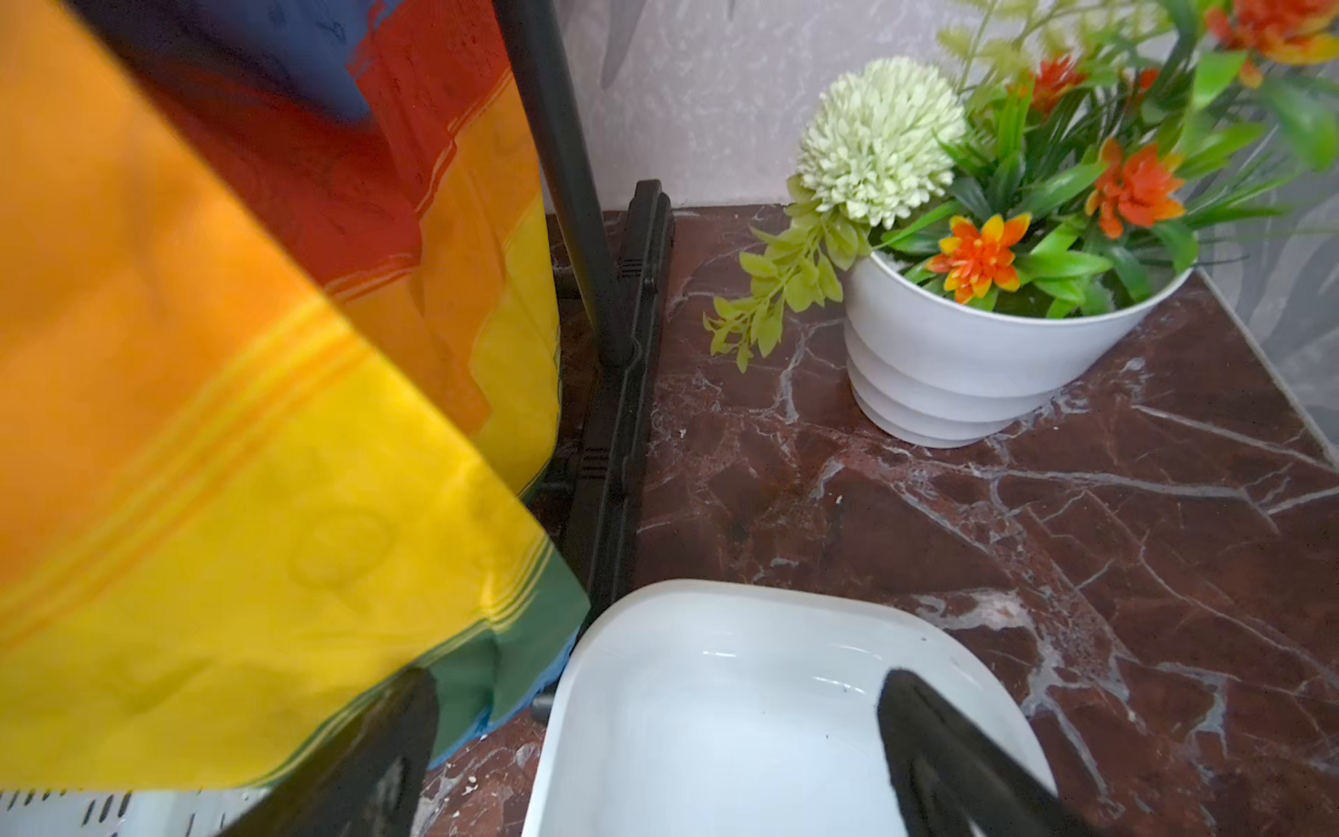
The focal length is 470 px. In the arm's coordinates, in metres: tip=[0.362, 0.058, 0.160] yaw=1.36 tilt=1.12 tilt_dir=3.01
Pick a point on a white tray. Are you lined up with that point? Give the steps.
White tray: pixel (713, 730)
Spot straight below the gripper: (705, 751)
Offset right in the image ≈ 0.003 m
Offset up in the image ≈ 0.008 m
Image right, in the arm's axes = (cos(yaw), sin(yaw)) = (cos(1.36), sin(1.36)) = (0.209, 0.978)
Image up, in the arm's axes = (-sin(yaw), cos(yaw)) = (-0.978, 0.209)
Move = offset right × image right + offset up × image up = 0.003 × (0.209, 0.978) + 0.008 × (-0.978, 0.209) = (-0.007, 0.005) m
New position = tip + move = (0.362, 0.058) + (-0.007, 0.005) = (0.355, 0.063) m
Length of the move = √((-0.007)² + 0.005²) = 0.009 m
Lined up (within 0.02 m)? 0.009 < 0.02, so yes
